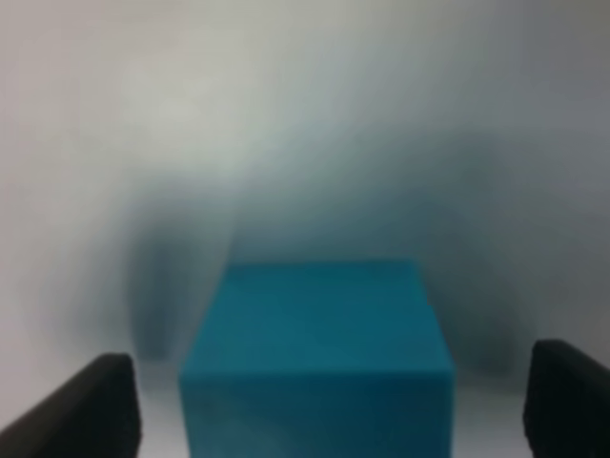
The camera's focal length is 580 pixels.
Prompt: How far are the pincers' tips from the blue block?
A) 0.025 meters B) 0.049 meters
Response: A

